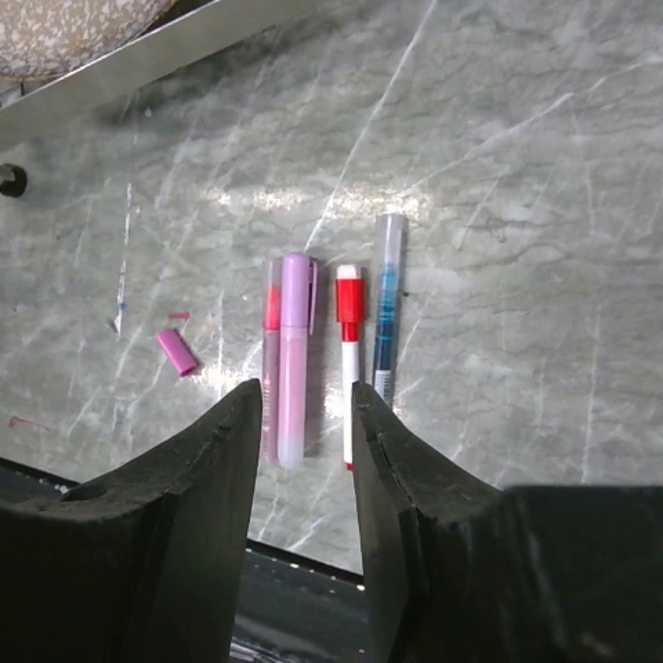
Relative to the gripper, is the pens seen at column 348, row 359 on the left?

Nope.

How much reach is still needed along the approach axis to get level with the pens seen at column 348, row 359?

9.4 cm.

